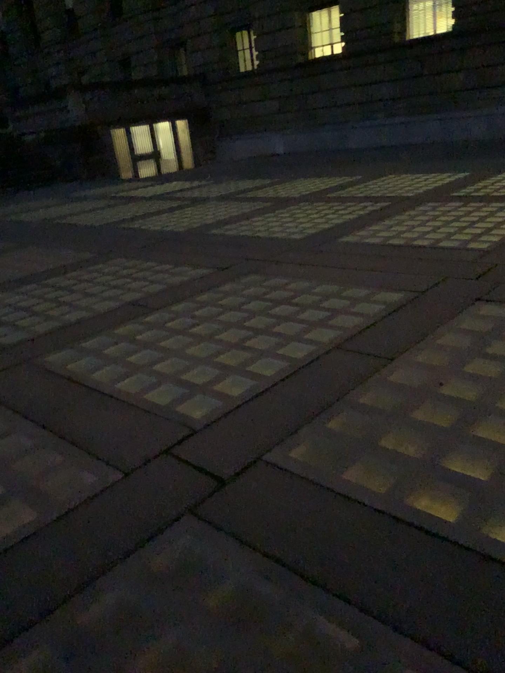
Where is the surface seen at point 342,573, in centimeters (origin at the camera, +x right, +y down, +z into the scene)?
(28, 75, 172)

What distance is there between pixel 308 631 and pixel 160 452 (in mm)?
1127

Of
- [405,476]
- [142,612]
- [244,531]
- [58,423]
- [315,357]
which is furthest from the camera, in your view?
[315,357]

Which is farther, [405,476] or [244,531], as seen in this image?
[405,476]

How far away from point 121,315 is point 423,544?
3.18 meters

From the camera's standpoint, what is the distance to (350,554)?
178 cm

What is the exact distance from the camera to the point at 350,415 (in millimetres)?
2607

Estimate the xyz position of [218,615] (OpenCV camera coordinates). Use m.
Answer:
(-0.10, 0.83, 1.63)

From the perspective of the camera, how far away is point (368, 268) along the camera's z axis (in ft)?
15.7

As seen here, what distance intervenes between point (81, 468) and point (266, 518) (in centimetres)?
91

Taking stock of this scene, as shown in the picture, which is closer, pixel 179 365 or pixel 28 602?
pixel 28 602

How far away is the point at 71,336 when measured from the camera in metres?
4.10

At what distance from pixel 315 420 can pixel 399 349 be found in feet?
2.87

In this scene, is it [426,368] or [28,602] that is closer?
[28,602]

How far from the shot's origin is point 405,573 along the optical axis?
5.53 feet

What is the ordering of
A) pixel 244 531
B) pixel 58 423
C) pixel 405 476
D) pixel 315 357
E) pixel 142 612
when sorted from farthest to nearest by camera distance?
pixel 315 357 > pixel 58 423 > pixel 405 476 > pixel 244 531 > pixel 142 612

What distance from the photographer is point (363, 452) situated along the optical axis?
2318mm

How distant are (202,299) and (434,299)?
1786 millimetres

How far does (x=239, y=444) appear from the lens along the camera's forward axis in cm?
249

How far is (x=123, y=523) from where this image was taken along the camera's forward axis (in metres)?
2.06

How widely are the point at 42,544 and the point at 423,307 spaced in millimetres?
2764

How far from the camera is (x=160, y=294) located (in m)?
4.81

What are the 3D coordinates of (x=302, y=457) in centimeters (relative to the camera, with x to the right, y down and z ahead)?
(21, 54, 234)
